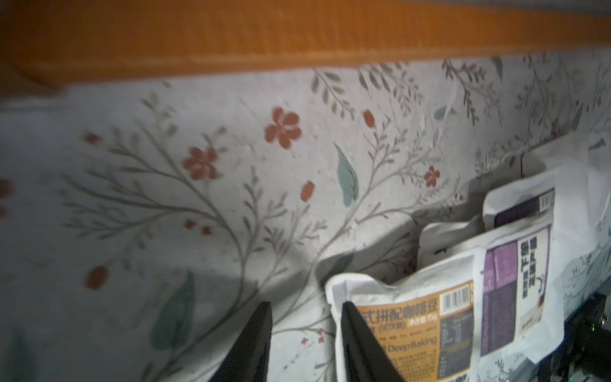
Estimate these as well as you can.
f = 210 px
Relative to the gripper, the barcode @ (x=457, y=299) is on the right.
Lining up the fingers on the white-backed bag @ (x=421, y=314) means moving them 2.4 inches to the right and 0.7 inches down.
